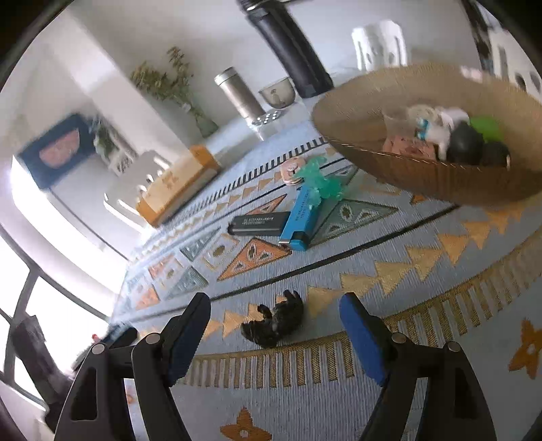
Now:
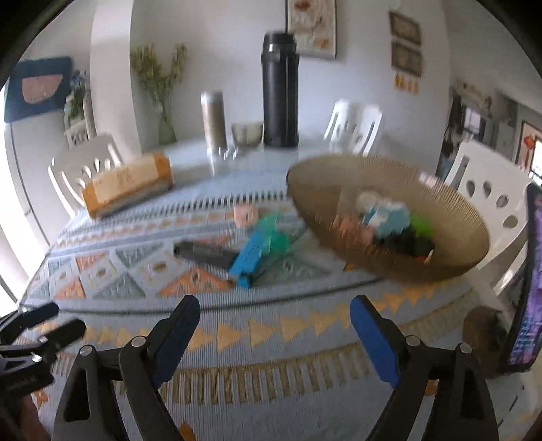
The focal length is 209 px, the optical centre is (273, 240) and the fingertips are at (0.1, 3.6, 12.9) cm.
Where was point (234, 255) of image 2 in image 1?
[286, 217]
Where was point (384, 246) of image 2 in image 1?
[451, 160]
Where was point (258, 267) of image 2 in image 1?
[313, 223]
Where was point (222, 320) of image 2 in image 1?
[280, 292]
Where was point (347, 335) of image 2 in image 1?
[422, 288]
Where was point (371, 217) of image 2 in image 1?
[426, 130]
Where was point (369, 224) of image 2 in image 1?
[426, 138]
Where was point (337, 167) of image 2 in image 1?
[369, 89]
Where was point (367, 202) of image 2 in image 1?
[417, 116]
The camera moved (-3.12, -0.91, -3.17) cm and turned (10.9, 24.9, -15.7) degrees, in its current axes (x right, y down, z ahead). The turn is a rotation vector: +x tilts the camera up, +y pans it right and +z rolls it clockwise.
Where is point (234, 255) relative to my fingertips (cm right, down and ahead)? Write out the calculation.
Match in image 1: (286, 217)
Lens distortion: small
Corrected for the turn = (286, 217) rotated by (-10.9, -24.9, 15.7) degrees = (193, 248)
Shift in x = 193 − 234 = -41 px
Pixels from centre = 193 − 273 = -80 px
Depth = (focal length × move right − pixels from centre × move ahead) / shift = (209 × (-3.12) − (-80) × (-3.17)) / (-41) = (-652.08 − 253.6) / (-41) = -905.68 / (-41) = 22.1 cm
Right of the camera = (x − centre x) × depth / focal length = (234 − 273) × 22.1 / 209 = -4.1 cm
Down from the camera = (y − centre y) × depth / focal length = (255 − 240) × 22.1 / 209 = 1.6 cm
Offset = (right, down, depth) − fingertips = (-4.1, 1.6, 22.1) − (0.1, 3.6, 12.9) = (-4.2, -2.0, 9.2) cm
Between the fingers? no
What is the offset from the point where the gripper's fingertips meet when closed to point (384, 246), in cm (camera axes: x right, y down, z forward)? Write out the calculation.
Match in image 1: (451, 160)
Lens distortion: too large to triangulate
Depth ≈ 20.7 cm
Right of the camera ≈ 12.2 cm
Down from the camera ≈ 0.6 cm
Offset = (right, down, depth) − fingertips = (12.2, 0.6, 20.7) − (0.1, 3.6, 12.9) = (12.1, -3.0, 7.8) cm
Between the fingers? no
